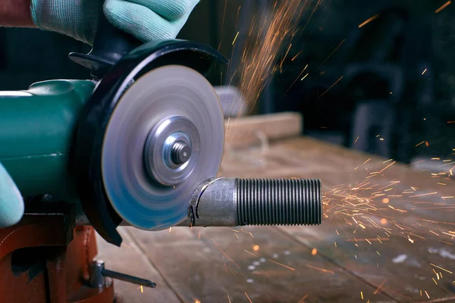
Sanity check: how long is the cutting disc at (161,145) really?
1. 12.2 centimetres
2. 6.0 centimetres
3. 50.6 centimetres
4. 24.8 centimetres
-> 1
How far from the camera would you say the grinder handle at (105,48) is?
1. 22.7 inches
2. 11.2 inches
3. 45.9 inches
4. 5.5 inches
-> 1
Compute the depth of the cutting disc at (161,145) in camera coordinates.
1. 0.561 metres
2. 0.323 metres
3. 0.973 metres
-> 1
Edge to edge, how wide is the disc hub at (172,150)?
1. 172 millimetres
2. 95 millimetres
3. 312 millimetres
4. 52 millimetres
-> 4
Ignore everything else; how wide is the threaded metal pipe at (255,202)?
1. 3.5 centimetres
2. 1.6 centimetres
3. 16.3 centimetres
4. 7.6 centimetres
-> 1
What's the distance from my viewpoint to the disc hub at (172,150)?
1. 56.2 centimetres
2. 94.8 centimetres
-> 1
